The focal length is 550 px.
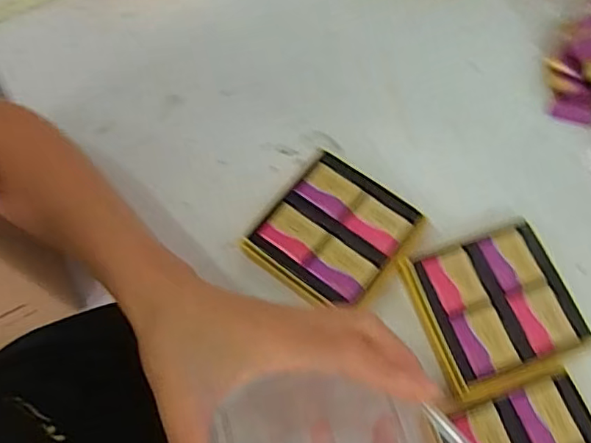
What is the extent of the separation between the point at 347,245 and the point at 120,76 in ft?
0.850

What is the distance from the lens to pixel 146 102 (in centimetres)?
47.2

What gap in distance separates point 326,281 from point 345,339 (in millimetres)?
111

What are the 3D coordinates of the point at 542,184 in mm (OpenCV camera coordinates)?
(192, -29, 415)

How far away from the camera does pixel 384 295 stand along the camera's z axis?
362mm

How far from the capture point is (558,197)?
408 millimetres

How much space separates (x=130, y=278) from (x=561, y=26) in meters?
0.414

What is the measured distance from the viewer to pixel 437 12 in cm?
49.5

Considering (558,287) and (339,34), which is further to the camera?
(339,34)

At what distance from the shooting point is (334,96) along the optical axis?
47.2cm

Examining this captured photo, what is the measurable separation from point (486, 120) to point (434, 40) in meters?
0.093

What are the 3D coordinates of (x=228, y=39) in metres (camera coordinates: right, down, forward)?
(-0.059, -0.162, 0.494)

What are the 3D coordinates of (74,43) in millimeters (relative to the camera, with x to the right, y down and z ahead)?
(-201, -162, 515)

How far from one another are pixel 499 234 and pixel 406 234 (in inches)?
2.57

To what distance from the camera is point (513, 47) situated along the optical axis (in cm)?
47.1

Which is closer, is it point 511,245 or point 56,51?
point 511,245

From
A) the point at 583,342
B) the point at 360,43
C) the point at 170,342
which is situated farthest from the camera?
the point at 360,43

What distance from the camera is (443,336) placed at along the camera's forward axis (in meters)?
0.351

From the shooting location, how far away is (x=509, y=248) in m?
0.371

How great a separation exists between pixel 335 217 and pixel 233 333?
140mm

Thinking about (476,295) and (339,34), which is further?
(339,34)

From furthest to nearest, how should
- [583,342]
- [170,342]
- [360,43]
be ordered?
[360,43] > [583,342] > [170,342]

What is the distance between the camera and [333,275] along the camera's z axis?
37.3cm
